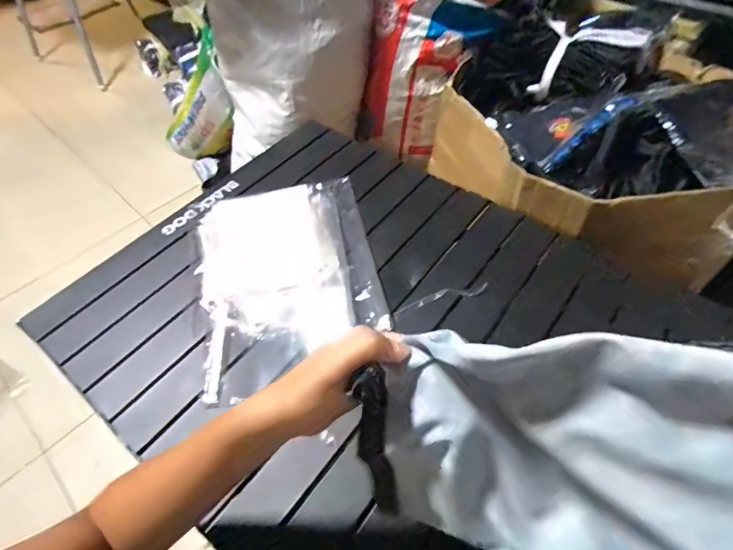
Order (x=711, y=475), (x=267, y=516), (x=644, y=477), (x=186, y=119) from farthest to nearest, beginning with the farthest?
(x=186, y=119) > (x=267, y=516) > (x=644, y=477) > (x=711, y=475)

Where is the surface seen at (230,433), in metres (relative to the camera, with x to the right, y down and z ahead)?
(-0.092, 0.107, 0.281)

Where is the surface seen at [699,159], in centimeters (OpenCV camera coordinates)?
(45.3, -15.7, 56.6)

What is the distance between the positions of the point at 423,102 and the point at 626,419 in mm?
841

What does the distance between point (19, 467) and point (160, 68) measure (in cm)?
165.8

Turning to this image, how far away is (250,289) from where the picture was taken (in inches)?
22.48

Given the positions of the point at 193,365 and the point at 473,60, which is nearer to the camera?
the point at 193,365

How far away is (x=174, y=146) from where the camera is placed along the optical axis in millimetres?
1495

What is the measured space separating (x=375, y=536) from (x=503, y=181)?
0.544 m

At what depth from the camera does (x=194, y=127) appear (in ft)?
4.321

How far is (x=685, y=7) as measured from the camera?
2.721ft

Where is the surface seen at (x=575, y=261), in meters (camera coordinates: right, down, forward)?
(0.332, -0.022, 0.660)

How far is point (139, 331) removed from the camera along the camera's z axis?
54.8 centimetres

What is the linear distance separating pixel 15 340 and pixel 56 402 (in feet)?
1.308

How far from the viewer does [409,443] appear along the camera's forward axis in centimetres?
27.1

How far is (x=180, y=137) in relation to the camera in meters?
1.427

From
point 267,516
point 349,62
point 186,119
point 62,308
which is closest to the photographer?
point 267,516

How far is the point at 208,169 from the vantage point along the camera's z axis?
1521 mm

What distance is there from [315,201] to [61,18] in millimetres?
1964

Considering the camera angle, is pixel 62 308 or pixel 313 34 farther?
pixel 313 34

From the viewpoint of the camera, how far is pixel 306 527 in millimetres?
411

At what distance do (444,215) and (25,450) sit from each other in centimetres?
102.3
